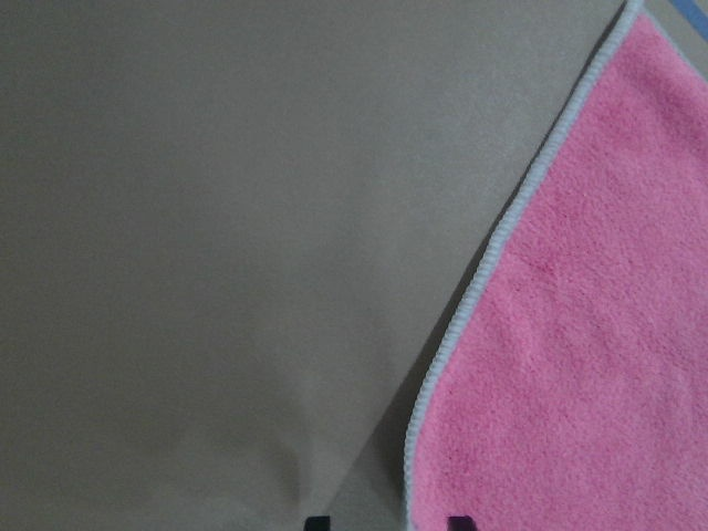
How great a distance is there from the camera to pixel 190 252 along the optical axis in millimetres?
162

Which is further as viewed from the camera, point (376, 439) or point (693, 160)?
point (693, 160)

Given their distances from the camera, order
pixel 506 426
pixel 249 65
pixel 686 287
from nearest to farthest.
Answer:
pixel 249 65 → pixel 506 426 → pixel 686 287

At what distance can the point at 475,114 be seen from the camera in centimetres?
19.7

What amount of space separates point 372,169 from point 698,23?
18.2cm

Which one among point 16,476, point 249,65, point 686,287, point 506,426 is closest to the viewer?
point 16,476

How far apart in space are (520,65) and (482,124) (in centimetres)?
3.1

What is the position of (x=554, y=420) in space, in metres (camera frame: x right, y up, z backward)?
(0.079, -0.061, -0.203)

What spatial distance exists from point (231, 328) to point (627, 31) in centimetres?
20.6

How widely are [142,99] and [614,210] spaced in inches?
7.37

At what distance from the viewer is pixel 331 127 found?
17.8 cm

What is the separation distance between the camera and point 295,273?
0.567 feet

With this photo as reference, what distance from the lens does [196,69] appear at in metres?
0.16

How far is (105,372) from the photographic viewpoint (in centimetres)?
15.4

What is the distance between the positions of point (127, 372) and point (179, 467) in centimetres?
3.4

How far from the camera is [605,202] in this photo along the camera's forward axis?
216 mm

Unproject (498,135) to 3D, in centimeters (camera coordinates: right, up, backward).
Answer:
(5.6, 5.1, -20.0)

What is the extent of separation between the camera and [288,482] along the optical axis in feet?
0.56

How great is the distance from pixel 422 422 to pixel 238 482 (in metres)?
0.07

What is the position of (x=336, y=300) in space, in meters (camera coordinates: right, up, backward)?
(-0.006, -0.011, -0.177)

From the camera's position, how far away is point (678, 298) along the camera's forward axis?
225 millimetres

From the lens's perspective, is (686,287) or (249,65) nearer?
(249,65)
